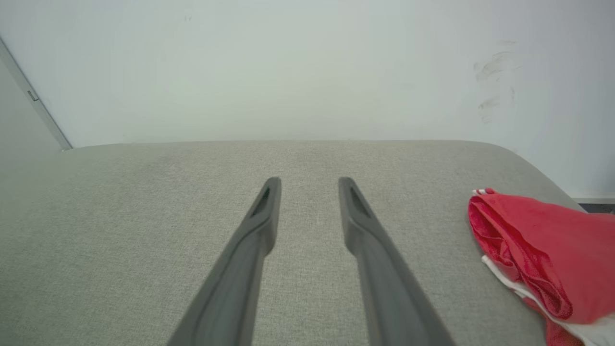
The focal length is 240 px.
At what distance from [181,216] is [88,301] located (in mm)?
129

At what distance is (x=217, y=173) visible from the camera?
409 millimetres

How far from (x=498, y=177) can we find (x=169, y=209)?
1.658 feet

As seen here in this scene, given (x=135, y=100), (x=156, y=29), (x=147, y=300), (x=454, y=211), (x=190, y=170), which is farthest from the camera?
(x=135, y=100)

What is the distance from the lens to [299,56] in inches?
23.12

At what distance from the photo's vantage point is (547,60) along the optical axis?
1.689ft

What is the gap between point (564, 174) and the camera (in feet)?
2.162

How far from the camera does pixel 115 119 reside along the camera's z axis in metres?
0.779

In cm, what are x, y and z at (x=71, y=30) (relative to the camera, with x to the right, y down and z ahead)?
(-67.1, -40.1, 62.7)

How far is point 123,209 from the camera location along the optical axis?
0.343 m

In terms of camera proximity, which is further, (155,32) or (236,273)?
(155,32)

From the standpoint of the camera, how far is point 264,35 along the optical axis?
0.571 meters

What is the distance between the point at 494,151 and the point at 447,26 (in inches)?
11.81

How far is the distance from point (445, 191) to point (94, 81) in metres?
0.994

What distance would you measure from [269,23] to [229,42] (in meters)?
0.116

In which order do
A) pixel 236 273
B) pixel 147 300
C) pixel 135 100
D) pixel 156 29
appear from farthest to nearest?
pixel 135 100
pixel 156 29
pixel 147 300
pixel 236 273

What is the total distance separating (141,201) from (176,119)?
0.465 m

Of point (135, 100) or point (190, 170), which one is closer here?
point (190, 170)

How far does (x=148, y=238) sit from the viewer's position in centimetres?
29.4

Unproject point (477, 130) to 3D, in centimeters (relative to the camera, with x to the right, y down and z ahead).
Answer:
(46.6, -11.2, 63.0)

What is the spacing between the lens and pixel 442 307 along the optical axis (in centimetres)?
21.2

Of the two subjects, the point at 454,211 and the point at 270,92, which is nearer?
the point at 454,211

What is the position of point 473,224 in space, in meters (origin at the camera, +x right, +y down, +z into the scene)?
(0.197, 0.062, 0.272)
